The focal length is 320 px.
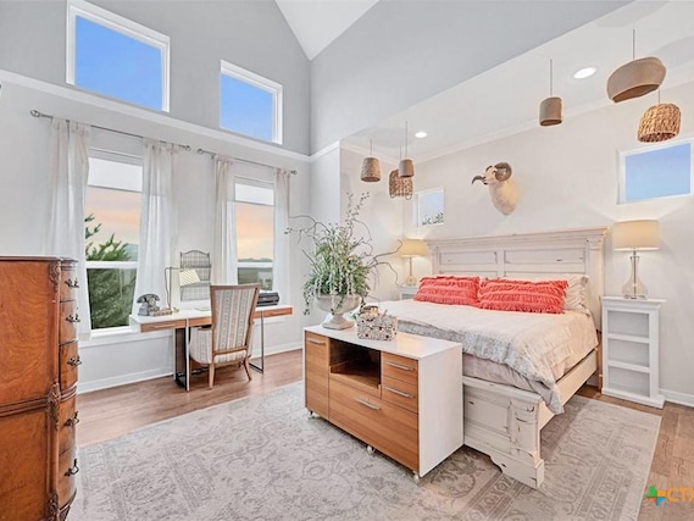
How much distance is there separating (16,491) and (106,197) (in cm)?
307

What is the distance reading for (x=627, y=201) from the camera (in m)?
3.12

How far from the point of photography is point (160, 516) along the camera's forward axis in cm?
163

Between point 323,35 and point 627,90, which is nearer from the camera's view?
point 627,90

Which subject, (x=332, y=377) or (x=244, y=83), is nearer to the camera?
(x=332, y=377)

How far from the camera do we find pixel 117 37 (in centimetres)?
371

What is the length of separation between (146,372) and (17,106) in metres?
2.81

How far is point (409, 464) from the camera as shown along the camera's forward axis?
71.7 inches

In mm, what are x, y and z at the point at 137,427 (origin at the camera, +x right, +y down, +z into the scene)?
(-1595, 1275, 2537)

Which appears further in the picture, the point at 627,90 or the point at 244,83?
the point at 244,83

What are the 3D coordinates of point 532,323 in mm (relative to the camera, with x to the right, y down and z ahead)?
(1378, 470, 2354)

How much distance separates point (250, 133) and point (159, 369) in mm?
3237

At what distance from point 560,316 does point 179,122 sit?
4535 mm

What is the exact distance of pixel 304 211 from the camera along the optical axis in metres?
5.09

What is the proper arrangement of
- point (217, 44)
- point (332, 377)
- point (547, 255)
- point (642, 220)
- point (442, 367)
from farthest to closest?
point (217, 44) > point (547, 255) > point (642, 220) > point (332, 377) > point (442, 367)

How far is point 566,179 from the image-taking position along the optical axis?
138 inches

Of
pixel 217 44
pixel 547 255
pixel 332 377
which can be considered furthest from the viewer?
pixel 217 44

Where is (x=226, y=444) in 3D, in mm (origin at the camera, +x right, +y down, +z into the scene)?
(-824, 1264, 2259)

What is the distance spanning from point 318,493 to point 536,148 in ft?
13.3

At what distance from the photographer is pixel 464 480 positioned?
183 cm

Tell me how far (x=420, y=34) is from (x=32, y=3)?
374cm

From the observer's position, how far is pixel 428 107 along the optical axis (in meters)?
3.57

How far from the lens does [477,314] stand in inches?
113
